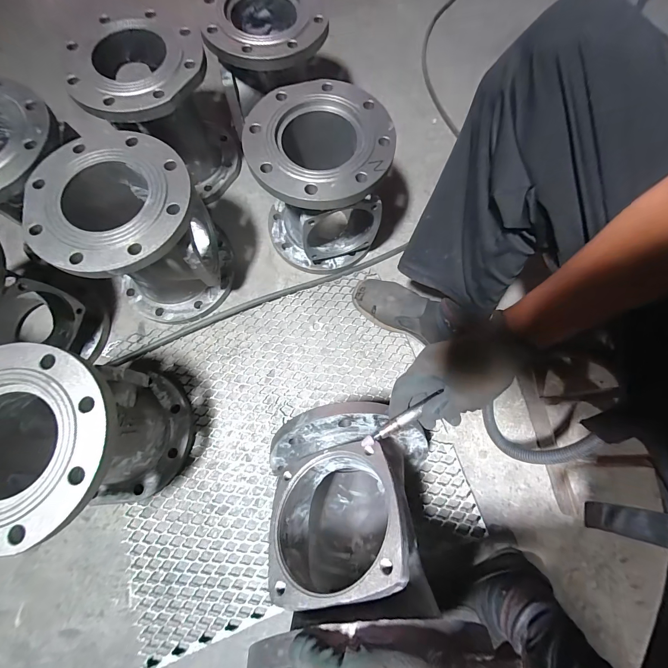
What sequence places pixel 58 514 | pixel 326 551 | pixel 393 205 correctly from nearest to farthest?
1. pixel 58 514
2. pixel 326 551
3. pixel 393 205

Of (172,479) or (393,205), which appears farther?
(393,205)

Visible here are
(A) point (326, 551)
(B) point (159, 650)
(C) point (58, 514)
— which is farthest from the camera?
(B) point (159, 650)

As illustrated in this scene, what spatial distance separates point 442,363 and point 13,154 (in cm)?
69.9

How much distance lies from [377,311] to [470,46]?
94.5 centimetres

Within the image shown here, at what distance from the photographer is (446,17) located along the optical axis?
0.93 meters

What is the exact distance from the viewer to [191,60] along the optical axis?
0.55 meters

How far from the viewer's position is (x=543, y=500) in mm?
587

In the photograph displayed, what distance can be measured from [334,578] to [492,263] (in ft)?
1.60

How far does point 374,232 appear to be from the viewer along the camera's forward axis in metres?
0.64

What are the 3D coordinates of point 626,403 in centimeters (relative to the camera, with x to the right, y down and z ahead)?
(32.1, 7.6, 34.1)

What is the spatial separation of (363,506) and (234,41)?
830mm

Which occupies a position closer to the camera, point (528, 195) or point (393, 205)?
point (528, 195)

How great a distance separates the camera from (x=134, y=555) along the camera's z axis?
550mm

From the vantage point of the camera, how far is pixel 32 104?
507 millimetres

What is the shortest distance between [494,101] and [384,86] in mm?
704

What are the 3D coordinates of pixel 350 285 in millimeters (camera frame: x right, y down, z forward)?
(37, -109, 699)

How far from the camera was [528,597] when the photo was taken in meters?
0.43

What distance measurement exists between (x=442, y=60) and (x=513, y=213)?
86.9cm

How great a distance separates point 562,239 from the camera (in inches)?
14.57

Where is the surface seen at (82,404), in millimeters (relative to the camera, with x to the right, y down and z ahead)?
(-310, 87, 382)

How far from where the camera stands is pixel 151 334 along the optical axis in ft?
2.20
